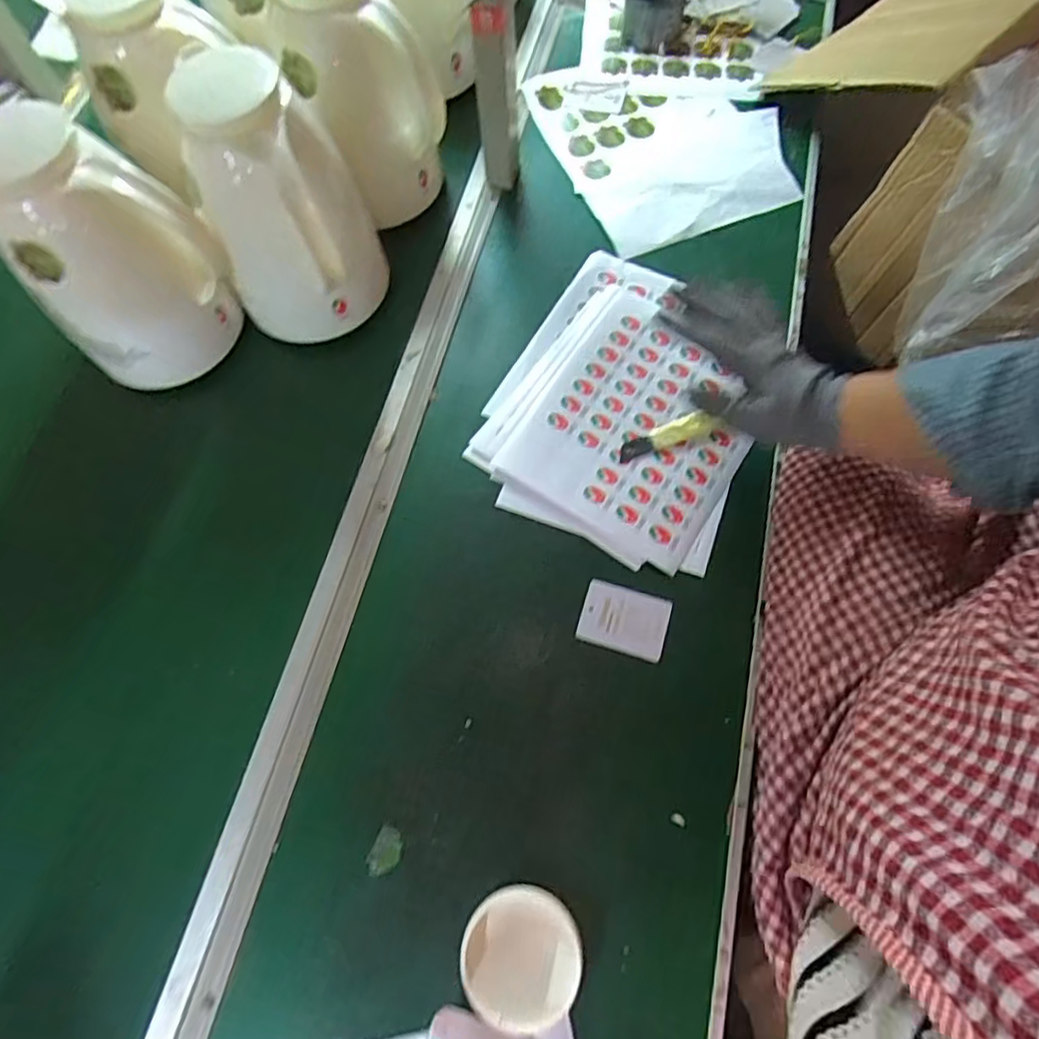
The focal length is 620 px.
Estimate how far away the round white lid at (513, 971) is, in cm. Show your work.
Endpoints: (520, 884), (520, 1038)
True span ≈ 10.5 cm
Span in the image = 1038 - 884 = 154 px
Depth = focal length × true span / span in the image = 620 × 10.5 / 154 = 42.3 cm
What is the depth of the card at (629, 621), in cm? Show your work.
Endpoints: (582, 607), (666, 633)
True span ≈ 7.2 cm
Span in the image = √((666 - 582)² + (633 - 607)²) = 88 px
Depth = focal length × true span / span in the image = 620 × 7.2 / 88 = 50.7 cm
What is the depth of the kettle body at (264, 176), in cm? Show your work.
Endpoints: (211, 48), (341, 337)
True span ≈ 27.9 cm
Span in the image = √((341 - 211)² + (337 - 48)²) = 317 px
Depth = focal length × true span / span in the image = 620 × 27.9 / 317 = 54.6 cm
